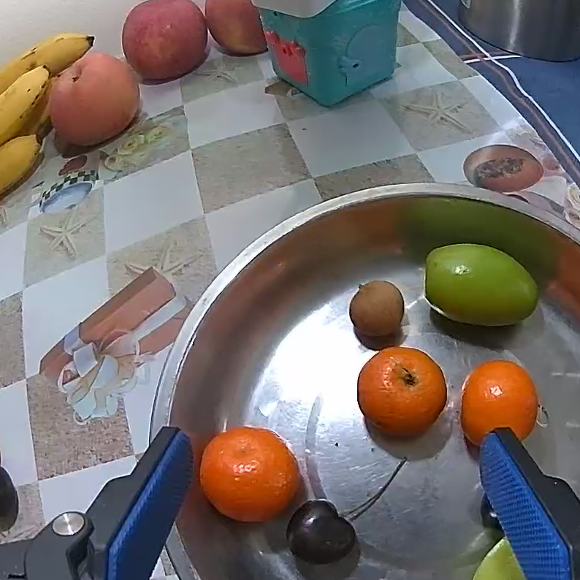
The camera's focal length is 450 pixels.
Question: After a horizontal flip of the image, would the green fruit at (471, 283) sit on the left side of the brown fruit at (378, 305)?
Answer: yes

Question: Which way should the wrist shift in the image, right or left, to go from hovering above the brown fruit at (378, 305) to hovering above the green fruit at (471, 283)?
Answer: right

